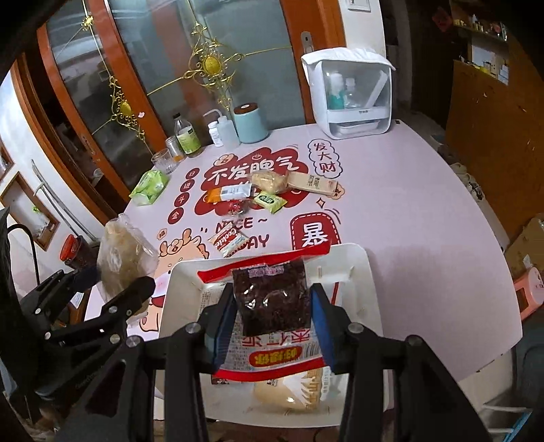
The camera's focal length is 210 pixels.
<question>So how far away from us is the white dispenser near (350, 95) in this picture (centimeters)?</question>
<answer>49.1 centimeters.</answer>
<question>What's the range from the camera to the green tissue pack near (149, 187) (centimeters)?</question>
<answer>62.0 centimeters.</answer>
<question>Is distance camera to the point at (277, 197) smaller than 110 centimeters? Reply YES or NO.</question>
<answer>YES.</answer>
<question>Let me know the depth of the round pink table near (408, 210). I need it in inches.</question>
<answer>15.2 inches.</answer>
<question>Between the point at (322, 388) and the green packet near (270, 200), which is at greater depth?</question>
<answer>The green packet near (270, 200).</answer>
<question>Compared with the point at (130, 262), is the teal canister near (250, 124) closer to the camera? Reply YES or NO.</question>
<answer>NO.</answer>
